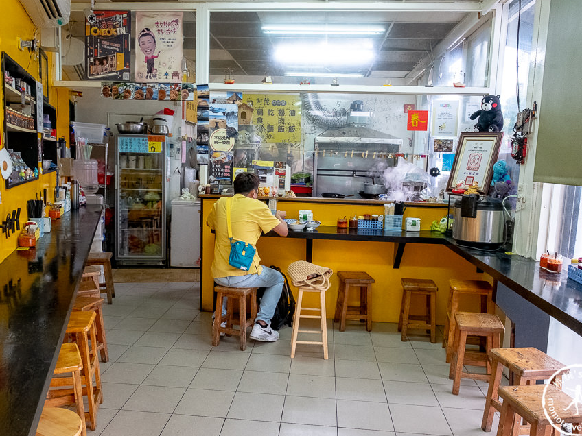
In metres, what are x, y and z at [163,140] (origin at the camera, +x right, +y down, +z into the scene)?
(-1.80, -1.10, 6.47)

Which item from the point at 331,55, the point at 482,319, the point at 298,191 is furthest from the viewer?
the point at 298,191

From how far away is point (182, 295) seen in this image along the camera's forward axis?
521 centimetres

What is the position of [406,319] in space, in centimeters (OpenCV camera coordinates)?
(102, 89, 406)

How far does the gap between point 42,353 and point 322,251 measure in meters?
3.24

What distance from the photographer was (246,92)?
4679 mm

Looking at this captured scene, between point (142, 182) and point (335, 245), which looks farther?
point (142, 182)

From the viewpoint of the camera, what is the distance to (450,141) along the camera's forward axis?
5.13 metres

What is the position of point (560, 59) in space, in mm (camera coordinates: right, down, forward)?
(1660, -980, 2865)

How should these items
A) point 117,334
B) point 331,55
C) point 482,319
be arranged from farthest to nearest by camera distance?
point 331,55, point 117,334, point 482,319

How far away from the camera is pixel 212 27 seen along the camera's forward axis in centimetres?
454

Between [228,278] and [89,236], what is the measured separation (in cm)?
113

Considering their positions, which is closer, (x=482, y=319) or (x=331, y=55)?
(x=482, y=319)

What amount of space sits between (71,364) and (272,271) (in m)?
2.00

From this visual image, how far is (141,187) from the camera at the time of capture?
22.2 feet

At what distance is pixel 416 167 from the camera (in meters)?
5.83

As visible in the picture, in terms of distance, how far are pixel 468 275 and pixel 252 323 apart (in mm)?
2146

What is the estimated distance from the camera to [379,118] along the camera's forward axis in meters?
6.52

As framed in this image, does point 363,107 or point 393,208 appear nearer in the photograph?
point 393,208

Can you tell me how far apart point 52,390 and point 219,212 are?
1.76 meters

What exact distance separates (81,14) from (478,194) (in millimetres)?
4203

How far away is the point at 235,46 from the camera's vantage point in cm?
479

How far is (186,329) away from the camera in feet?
13.7
